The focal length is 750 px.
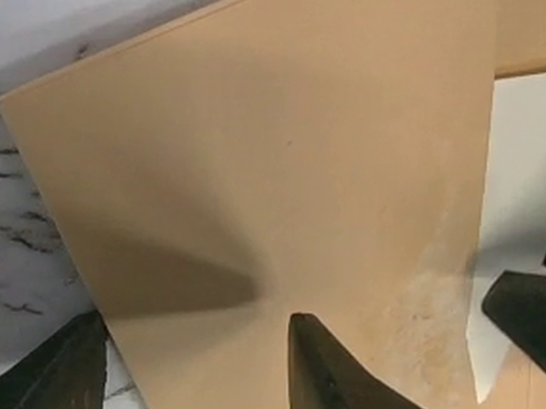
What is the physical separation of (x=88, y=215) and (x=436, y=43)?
7.6 cm

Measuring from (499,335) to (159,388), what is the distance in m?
0.098

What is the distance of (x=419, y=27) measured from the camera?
0.484 ft

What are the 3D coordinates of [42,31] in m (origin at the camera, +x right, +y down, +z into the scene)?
(-0.036, -0.027, 0.116)

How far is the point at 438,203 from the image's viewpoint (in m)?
0.171

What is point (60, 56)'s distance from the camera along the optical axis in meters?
0.119

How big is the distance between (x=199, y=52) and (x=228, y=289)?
52 mm

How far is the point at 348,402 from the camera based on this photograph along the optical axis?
96 mm

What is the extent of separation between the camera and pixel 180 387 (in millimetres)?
166

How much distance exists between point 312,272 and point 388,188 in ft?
0.080

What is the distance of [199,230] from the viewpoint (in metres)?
0.146

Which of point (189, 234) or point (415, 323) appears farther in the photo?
point (415, 323)

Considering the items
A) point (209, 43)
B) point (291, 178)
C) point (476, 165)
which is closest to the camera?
point (209, 43)

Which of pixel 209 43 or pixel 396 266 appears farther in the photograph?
pixel 396 266

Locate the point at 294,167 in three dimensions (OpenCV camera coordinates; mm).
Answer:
(4, -7, 149)

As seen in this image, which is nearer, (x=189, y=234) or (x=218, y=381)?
(x=189, y=234)

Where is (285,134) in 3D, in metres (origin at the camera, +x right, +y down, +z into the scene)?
(0.002, -0.013, 0.145)

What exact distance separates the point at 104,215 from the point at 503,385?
5.46 inches

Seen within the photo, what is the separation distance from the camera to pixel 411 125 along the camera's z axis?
157 millimetres

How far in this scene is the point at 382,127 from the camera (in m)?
0.154

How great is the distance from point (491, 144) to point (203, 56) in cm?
7.4

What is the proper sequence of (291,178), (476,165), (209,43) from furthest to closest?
(476,165)
(291,178)
(209,43)

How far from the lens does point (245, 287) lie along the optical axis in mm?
158
